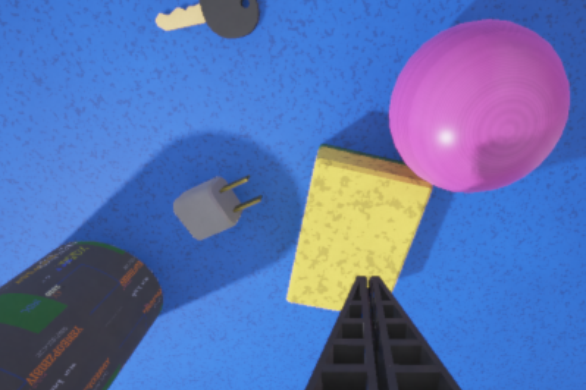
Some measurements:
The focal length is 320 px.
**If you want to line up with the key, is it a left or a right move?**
left

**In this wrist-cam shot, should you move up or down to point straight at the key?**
up

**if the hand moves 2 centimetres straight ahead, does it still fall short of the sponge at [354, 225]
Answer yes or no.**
yes

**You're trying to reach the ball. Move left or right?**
right

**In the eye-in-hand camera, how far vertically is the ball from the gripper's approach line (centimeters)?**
7.7 centimetres up

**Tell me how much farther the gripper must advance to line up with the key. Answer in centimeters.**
5.4 centimetres

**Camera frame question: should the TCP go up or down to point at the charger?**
up

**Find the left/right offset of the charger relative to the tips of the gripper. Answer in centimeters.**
7.6 centimetres left

